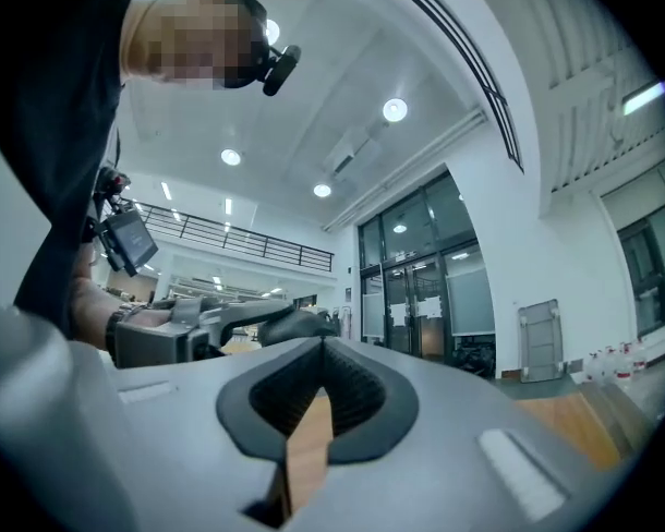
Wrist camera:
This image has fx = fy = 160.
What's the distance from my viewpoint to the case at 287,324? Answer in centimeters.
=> 15.1 cm.
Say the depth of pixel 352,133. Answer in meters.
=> 3.066 m.
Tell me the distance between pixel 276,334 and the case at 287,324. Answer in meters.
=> 0.014 m.
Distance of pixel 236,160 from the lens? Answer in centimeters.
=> 332.8 cm.
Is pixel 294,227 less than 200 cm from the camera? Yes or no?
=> No.
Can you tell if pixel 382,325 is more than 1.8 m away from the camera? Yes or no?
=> Yes.
